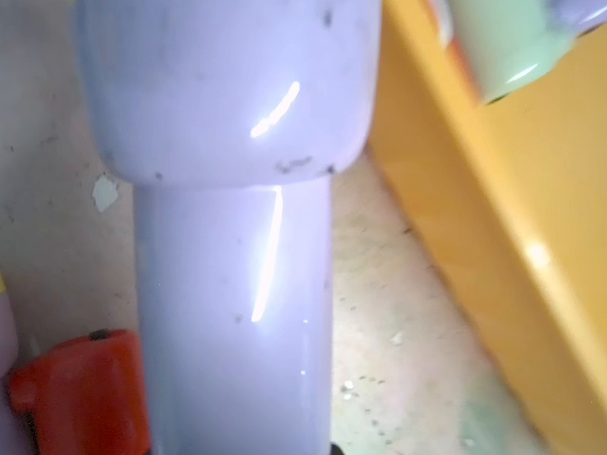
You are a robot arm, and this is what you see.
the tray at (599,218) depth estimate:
218 millimetres
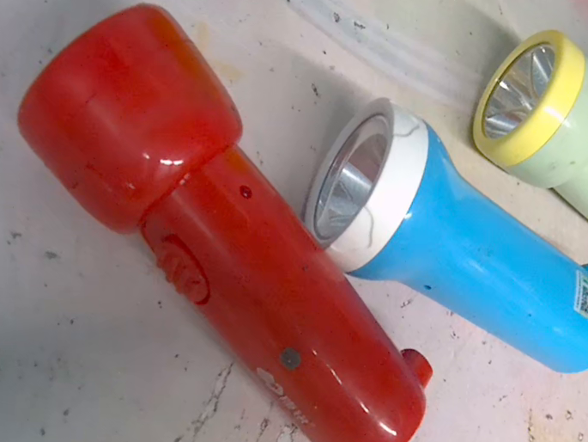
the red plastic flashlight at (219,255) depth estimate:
148 millimetres
